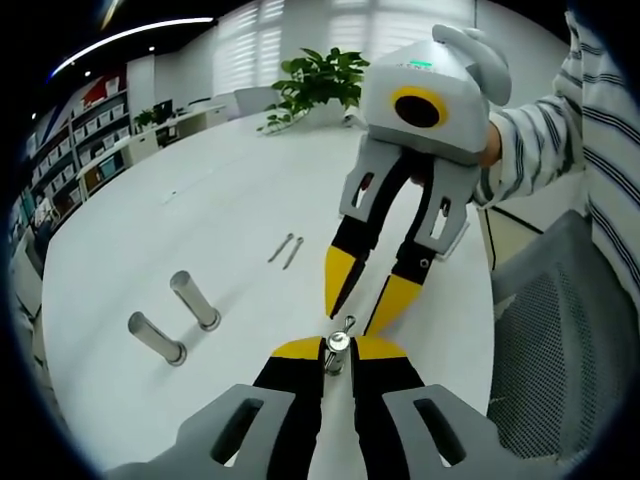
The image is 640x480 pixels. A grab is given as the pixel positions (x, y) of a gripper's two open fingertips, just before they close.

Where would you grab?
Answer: [[178, 317], [212, 287]]

